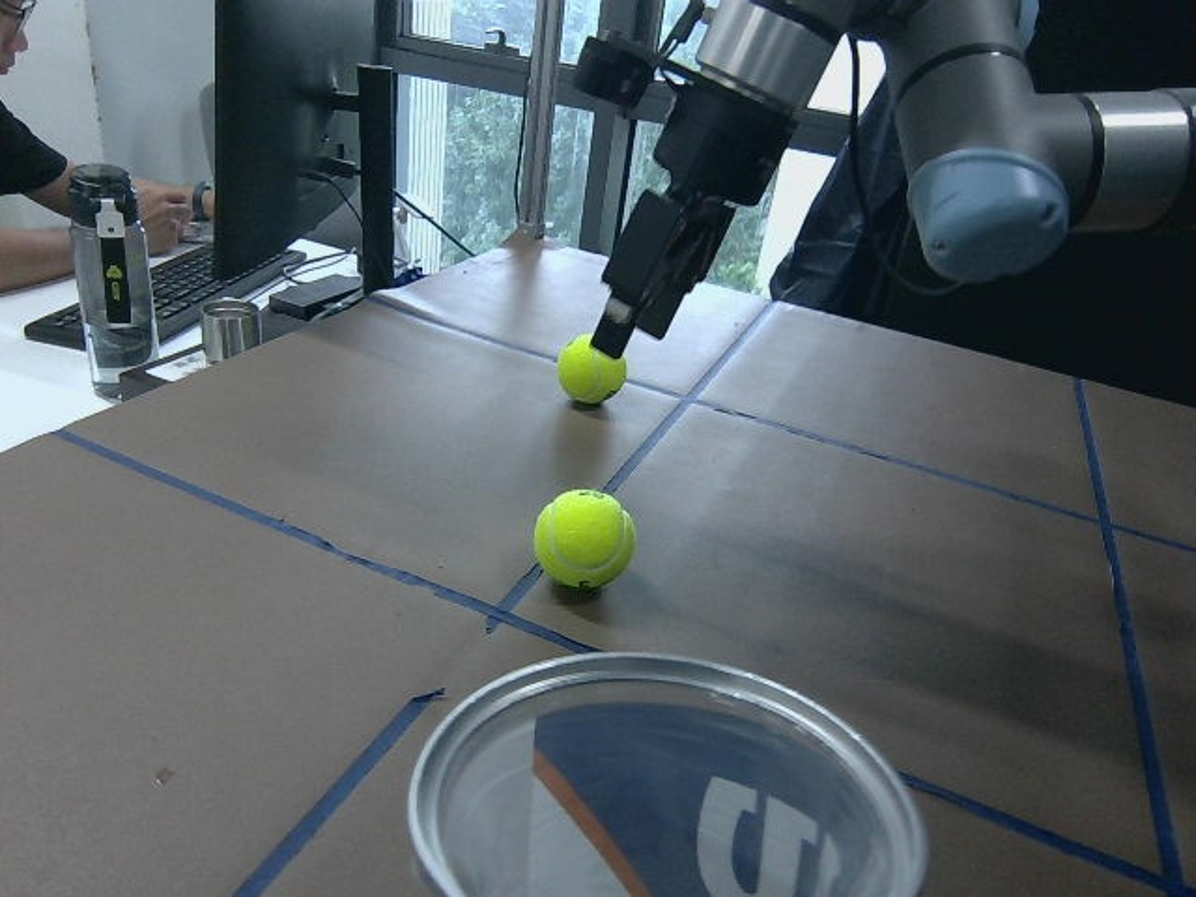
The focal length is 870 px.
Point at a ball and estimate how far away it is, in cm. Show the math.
Location: (583, 527)
Opposite edges: (535, 539), (634, 539)
Apparent size = 634 − 535 = 99 px
True size ≈ 6.6 cm
Distance = focal length × true size ÷ apparent size = 870 × 6.6 ÷ 99 = 58.0 cm
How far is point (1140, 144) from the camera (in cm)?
46.8
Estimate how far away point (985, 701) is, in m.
0.548
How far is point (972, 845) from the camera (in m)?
0.448
